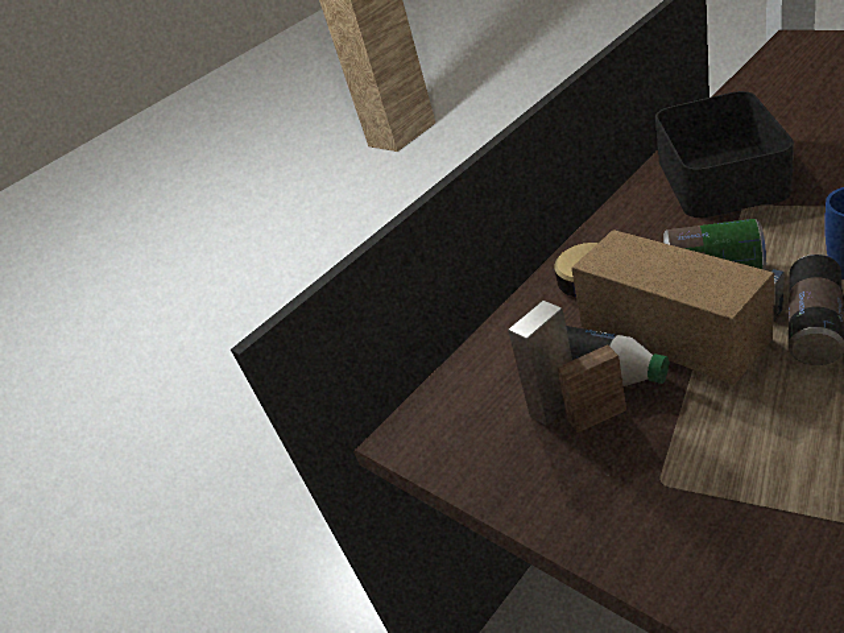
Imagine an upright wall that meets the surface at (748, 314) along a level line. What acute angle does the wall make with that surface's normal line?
approx. 89°

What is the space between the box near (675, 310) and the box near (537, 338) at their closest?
approx. 3.7 inches

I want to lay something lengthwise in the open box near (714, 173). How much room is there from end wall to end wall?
approx. 7.7 inches

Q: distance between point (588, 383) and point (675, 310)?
approx. 4.9 inches

